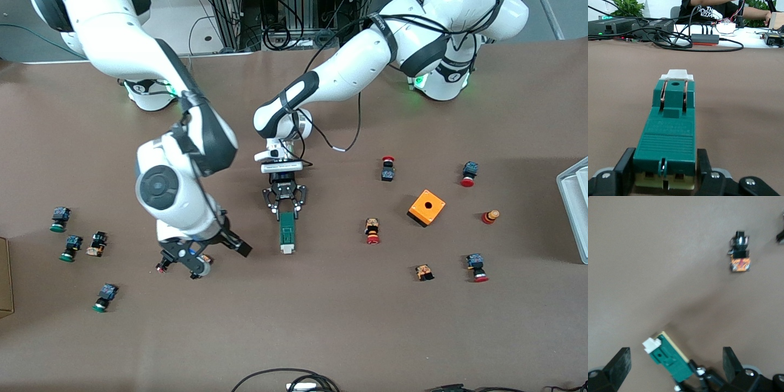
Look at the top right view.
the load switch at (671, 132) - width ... 4.3 cm.
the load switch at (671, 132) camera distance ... 15.6 cm.
